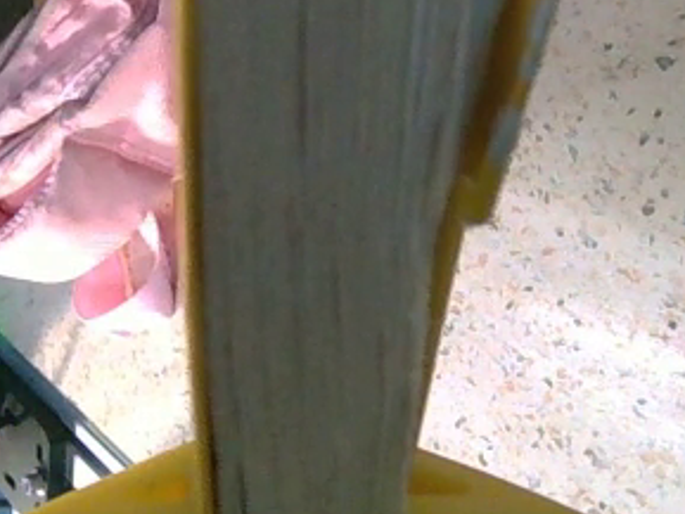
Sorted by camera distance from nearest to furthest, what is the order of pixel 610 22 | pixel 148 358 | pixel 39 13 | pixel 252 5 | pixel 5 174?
1. pixel 252 5
2. pixel 610 22
3. pixel 39 13
4. pixel 5 174
5. pixel 148 358

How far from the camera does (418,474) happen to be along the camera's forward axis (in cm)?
8.6

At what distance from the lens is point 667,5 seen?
0.210 meters

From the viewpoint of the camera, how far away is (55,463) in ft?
1.594

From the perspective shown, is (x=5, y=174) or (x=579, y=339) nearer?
(x=579, y=339)

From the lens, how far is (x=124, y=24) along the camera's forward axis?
27.7 cm

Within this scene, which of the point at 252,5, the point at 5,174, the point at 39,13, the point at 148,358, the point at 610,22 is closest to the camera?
the point at 252,5

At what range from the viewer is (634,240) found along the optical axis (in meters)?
0.228

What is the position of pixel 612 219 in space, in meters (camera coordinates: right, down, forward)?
(0.065, -0.010, 0.231)

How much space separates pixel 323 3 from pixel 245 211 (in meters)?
0.012

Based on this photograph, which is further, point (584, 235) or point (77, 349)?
point (77, 349)

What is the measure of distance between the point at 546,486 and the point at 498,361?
3.5 cm

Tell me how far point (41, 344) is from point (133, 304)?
0.131 metres

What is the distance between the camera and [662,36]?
0.696 ft

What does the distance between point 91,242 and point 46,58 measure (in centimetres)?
8.3

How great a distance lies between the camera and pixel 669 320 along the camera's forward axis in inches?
8.86

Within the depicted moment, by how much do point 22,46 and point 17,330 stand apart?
265 millimetres

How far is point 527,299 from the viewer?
0.254 meters

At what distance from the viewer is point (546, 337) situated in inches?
9.92

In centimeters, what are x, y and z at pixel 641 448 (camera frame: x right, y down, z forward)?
(7.2, 4.6, 23.8)

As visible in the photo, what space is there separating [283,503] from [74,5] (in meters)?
0.241

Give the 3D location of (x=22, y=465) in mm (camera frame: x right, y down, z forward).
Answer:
(-175, 113, 510)

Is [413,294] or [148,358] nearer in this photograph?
[413,294]
